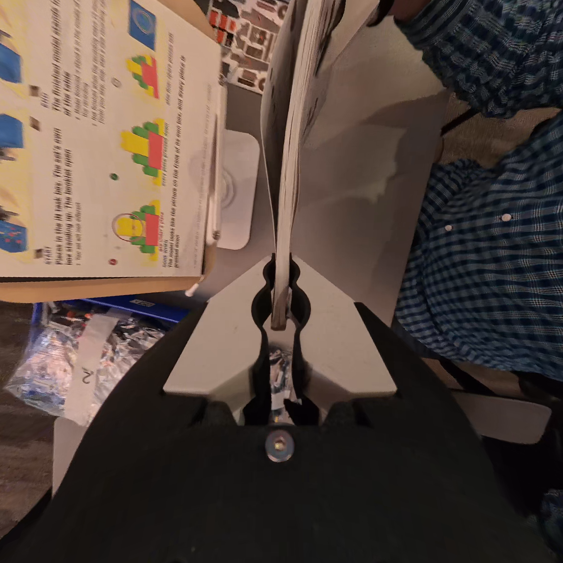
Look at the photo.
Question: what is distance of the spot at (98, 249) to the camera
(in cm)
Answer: roughly 24.0 cm

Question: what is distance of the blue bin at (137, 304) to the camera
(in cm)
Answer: roughly 45.2 cm

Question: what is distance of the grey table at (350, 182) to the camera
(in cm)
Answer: roughly 48.5 cm

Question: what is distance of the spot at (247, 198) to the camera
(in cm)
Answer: roughly 48.0 cm

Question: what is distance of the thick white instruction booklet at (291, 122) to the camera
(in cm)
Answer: roughly 11.6 cm

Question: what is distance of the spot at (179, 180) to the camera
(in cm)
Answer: roughly 28.3 cm

